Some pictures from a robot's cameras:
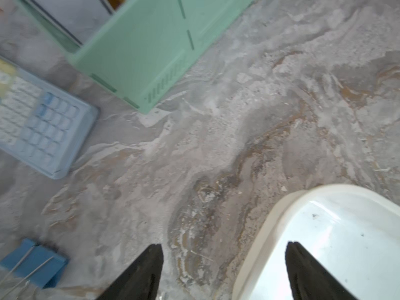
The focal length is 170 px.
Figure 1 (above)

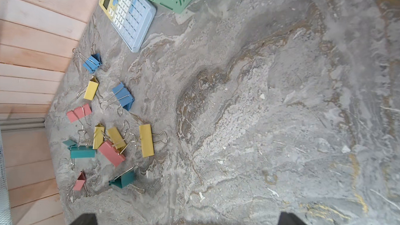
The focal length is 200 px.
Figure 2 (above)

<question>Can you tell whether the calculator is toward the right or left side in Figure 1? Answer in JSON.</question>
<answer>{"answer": "left"}</answer>
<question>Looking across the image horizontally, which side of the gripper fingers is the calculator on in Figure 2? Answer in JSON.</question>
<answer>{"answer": "left"}</answer>
